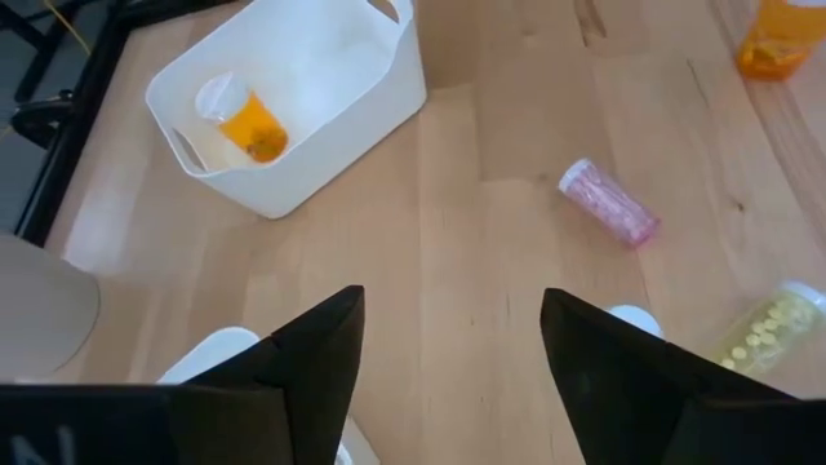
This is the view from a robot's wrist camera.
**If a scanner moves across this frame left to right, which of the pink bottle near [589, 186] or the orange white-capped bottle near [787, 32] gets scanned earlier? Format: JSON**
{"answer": "the pink bottle"}

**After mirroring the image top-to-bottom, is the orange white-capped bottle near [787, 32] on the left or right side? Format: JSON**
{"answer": "right"}

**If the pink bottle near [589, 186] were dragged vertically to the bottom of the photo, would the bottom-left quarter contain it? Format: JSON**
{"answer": "no"}

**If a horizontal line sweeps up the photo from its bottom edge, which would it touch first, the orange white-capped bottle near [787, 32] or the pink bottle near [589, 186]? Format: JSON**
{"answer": "the pink bottle"}

